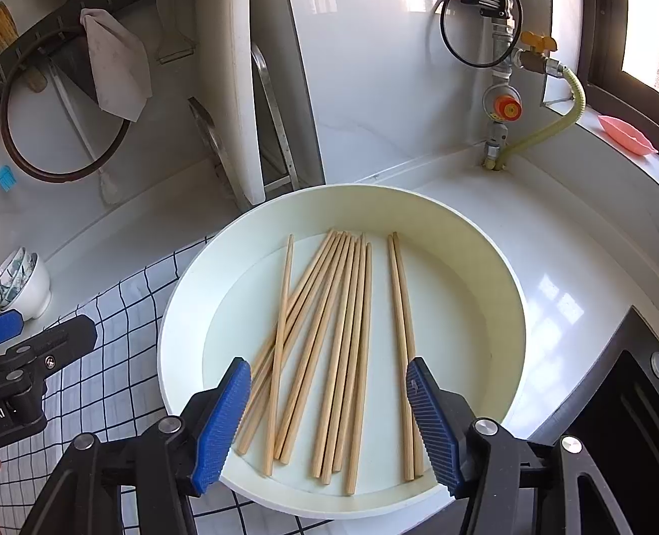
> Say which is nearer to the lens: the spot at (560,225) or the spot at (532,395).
The spot at (532,395)
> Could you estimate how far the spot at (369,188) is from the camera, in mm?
301 mm
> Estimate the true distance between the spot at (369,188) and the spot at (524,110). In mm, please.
294 mm
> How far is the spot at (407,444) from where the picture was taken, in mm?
188 mm
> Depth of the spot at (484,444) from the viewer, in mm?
63 mm
